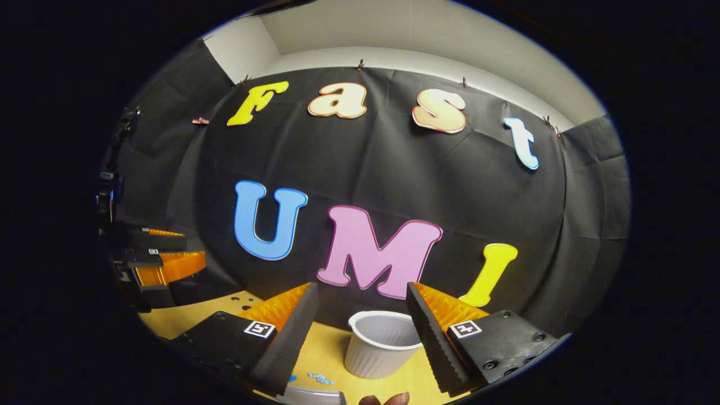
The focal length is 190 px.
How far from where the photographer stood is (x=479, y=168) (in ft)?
1.543

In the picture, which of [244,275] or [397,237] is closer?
[397,237]

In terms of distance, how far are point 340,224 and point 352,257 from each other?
123 millimetres

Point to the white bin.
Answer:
(382,343)

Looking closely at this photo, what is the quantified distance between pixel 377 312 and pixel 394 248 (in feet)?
0.814

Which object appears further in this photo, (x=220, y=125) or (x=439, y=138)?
(x=220, y=125)

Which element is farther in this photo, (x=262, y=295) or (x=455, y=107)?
(x=262, y=295)

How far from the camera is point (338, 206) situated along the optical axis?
21.22 inches

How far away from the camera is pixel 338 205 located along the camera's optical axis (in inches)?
21.26

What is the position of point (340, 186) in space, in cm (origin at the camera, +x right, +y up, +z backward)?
(-6.4, 7.2, -54.7)

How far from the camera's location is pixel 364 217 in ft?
1.702

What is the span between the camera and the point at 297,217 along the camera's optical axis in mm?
567

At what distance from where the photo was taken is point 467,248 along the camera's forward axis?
463mm

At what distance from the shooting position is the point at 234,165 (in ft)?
2.054

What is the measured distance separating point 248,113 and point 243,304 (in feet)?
3.414

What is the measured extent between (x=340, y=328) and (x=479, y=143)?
972 mm

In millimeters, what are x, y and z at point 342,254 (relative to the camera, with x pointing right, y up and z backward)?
(-56, -165, -529)

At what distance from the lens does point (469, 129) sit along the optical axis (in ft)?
1.589
